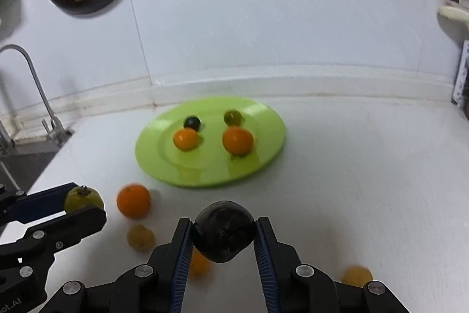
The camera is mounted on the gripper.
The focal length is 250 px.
I'm curious how wide the dark fruit at pixel <223, 230> is. Answer in metres.
=> 0.029 metres
Please tell me whether the lime-green plate or the dark fruit at pixel <223, 230> is farther from the camera.
=> the lime-green plate
How far from the camera would you say the faucet at pixel <57, 133> is? Answer in metres.
=> 0.445 metres
